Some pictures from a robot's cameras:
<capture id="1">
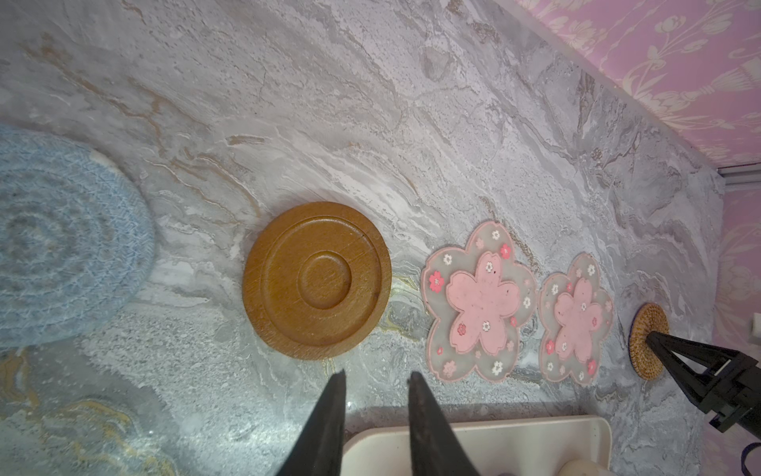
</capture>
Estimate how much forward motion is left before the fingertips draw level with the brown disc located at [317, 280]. 10.4 cm.
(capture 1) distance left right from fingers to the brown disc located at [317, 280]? Left 4.3 cm.
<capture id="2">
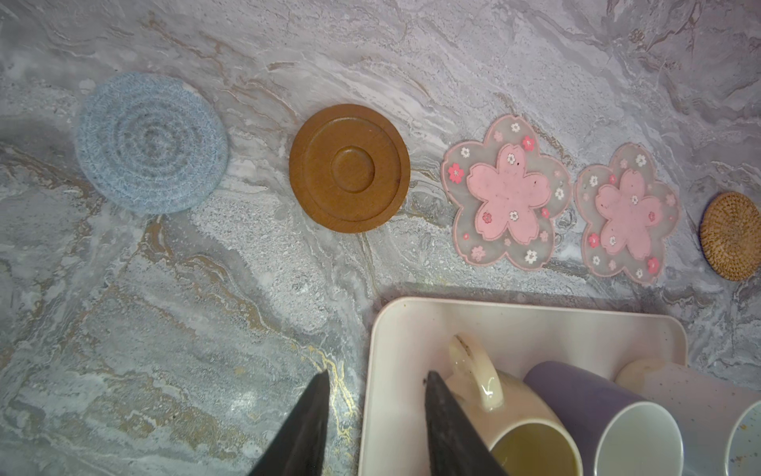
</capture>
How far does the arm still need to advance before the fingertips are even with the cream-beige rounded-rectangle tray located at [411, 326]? 13.1 cm.
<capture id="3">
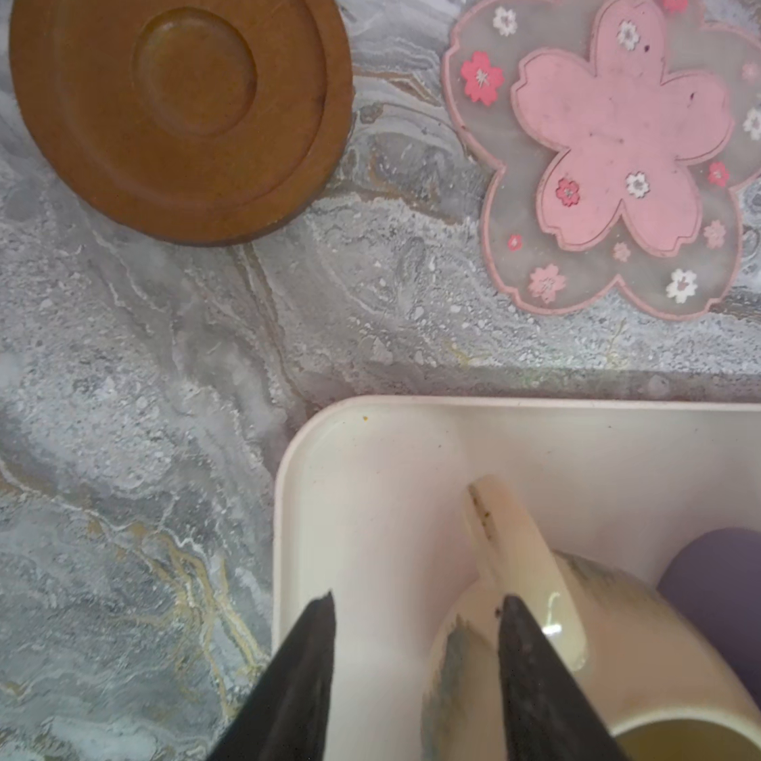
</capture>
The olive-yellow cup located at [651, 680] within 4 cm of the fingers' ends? No.
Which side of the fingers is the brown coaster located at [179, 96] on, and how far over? Left 8.0 cm.
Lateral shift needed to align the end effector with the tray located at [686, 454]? Right 12.3 cm.
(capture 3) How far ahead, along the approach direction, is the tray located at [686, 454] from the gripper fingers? 10.3 cm.
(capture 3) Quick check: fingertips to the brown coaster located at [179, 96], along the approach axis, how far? 12.0 cm.
